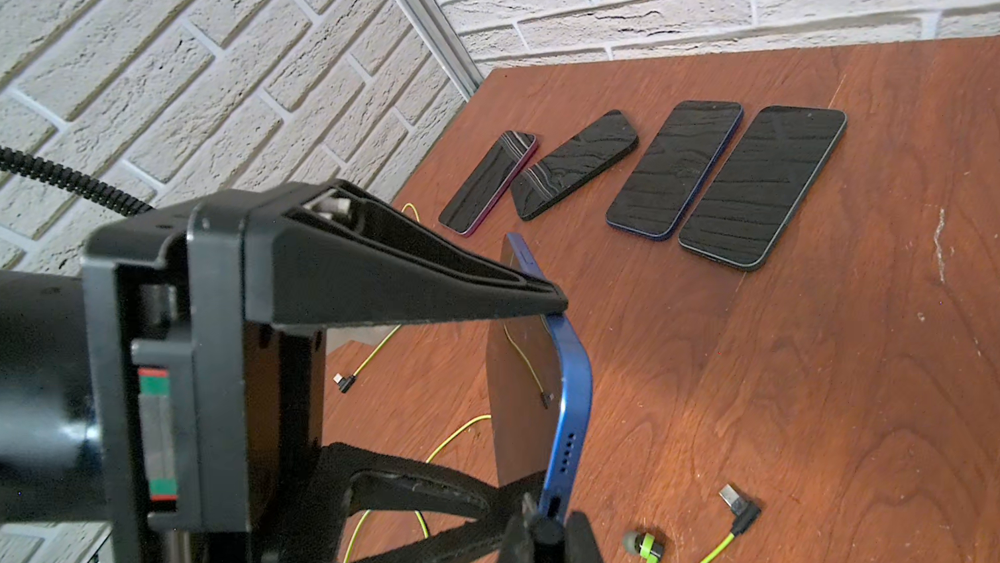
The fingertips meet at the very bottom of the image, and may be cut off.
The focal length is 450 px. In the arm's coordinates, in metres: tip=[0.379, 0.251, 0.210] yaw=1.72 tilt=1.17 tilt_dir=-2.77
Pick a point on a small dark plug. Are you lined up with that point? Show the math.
Small dark plug: at (548, 534)
Spot straight below the gripper: (554, 542)
Error right in the image ≈ 0.006 m
Error up in the image ≈ -0.002 m
Image right, in the arm's axes = (cos(yaw), sin(yaw)) = (cos(1.72), sin(1.72)) = (-0.149, 0.989)
Image up, in the arm's axes = (-sin(yaw), cos(yaw)) = (-0.989, -0.149)
Move = error right * image right + error up * image up = 0.006 * (-0.149, 0.989) + (-0.002) * (-0.989, -0.149) = (0.001, 0.006) m
New position = tip + move = (0.379, 0.251) + (0.001, 0.006) = (0.380, 0.257) m
Distance to move = sqrt(0.001^2 + 0.006^2) = 0.006 m
Lined up (within 0.02 m)? 0.006 < 0.02, so yes
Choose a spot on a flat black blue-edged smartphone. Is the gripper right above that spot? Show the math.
Flat black blue-edged smartphone: at (574, 392)
Spot straight below the gripper: (554, 542)
Error right in the image ≈ 0.005 m
Error up in the image ≈ 0.032 m
Image right, in the arm's axes = (cos(yaw), sin(yaw)) = (cos(1.72), sin(1.72)) = (-0.149, 0.989)
Image up, in the arm's axes = (-sin(yaw), cos(yaw)) = (-0.989, -0.149)
Move = error right * image right + error up * image up = 0.005 * (-0.149, 0.989) + 0.032 * (-0.989, -0.149) = (-0.032, 0.000) m
New position = tip + move = (0.379, 0.251) + (-0.032, 0.000) = (0.347, 0.251) m
Distance to move = sqrt((-0.032)^2 + 0.000^2) = 0.032 m
Lined up (within 0.02 m)? 0.032 >= 0.02, so no
